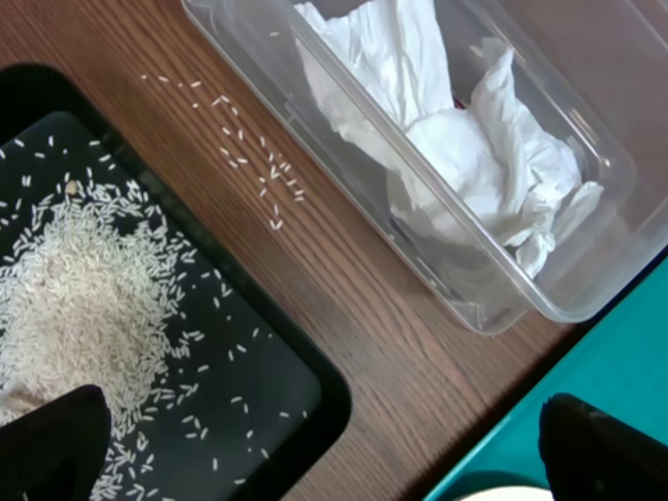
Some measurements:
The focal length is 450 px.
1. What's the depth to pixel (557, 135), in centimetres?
34.1 cm
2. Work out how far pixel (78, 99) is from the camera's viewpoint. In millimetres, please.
280 mm
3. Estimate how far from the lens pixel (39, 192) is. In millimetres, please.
269 mm
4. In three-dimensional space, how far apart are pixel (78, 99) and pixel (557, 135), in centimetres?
33.5 cm
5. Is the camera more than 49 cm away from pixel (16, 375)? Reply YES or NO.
NO
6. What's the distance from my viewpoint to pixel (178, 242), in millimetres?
281 mm
